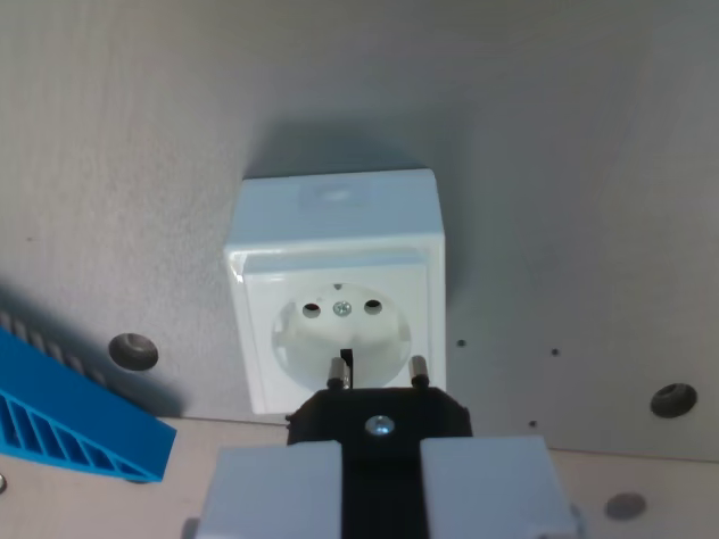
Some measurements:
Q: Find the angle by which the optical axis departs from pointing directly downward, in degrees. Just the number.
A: 31
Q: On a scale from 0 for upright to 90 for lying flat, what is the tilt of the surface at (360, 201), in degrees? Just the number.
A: 1
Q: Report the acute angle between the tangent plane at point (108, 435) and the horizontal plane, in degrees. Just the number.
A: 84
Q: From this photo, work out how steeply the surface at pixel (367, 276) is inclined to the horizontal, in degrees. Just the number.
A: 12
